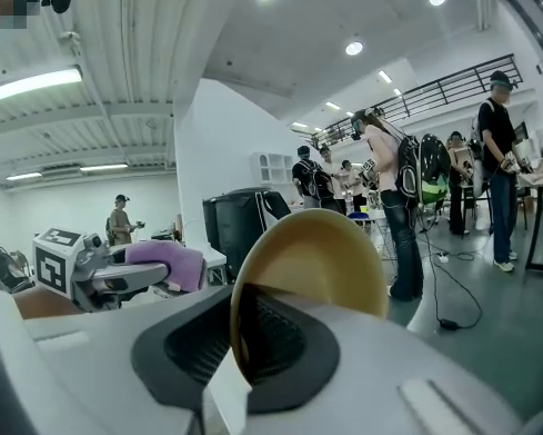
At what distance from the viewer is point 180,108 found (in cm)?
165.8

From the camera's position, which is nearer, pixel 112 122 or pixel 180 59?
pixel 180 59

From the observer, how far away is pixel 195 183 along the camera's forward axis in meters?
1.81

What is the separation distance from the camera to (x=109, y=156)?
2.54 m

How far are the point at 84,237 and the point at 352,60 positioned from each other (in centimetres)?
715.4

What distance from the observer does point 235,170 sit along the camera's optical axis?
2.80m

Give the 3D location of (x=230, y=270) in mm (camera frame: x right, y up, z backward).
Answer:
(-417, -564, -1695)

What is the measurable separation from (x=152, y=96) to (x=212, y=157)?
1319 mm

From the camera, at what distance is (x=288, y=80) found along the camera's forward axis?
5.29m

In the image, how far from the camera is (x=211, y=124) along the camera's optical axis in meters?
2.54

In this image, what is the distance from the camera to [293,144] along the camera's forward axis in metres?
3.71

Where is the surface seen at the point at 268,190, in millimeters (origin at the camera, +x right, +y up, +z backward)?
(-31, 270, -1701)

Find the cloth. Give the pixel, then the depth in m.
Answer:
(166, 260), 0.198 m

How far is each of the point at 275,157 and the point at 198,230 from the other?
2.20 m

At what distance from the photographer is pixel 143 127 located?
2.28 m

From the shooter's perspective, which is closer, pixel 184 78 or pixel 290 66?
pixel 184 78

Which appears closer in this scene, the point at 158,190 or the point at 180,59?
the point at 180,59

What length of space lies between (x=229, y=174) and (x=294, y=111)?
6.36 m
